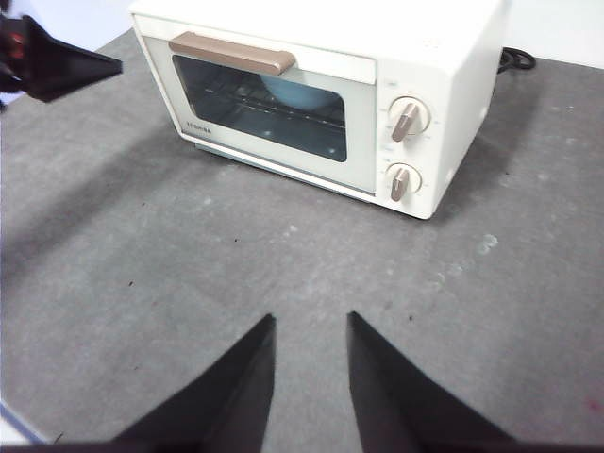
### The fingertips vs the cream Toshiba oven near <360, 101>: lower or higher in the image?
lower

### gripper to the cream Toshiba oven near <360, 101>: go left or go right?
right

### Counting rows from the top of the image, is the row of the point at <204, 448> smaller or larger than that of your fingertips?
larger

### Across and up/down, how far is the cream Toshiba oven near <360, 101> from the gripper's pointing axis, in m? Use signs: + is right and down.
(0.046, -0.037)

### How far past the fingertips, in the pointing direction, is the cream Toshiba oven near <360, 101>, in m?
0.300

